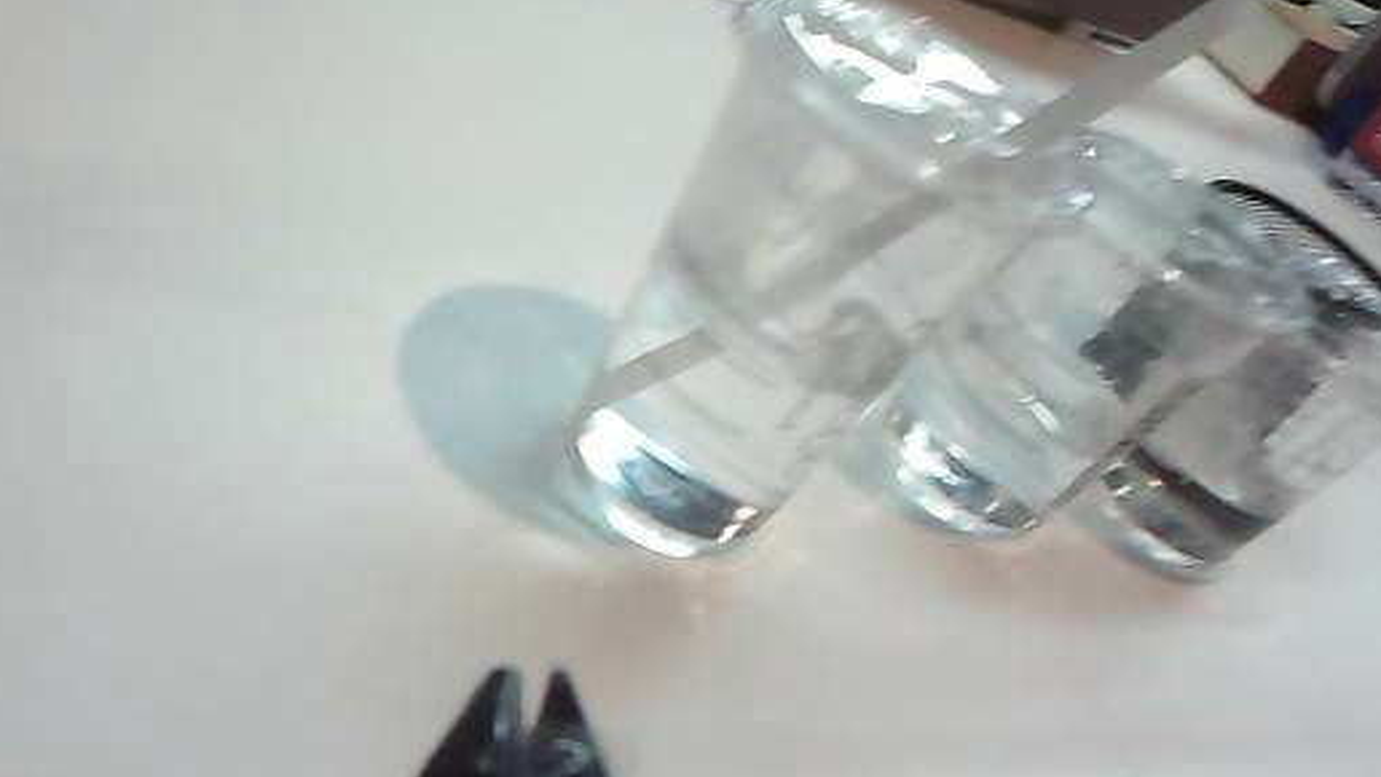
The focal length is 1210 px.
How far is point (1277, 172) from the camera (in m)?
0.991
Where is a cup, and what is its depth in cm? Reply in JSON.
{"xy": [854, 188], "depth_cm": 27.1}
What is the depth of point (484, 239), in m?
0.425
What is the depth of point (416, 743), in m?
0.267
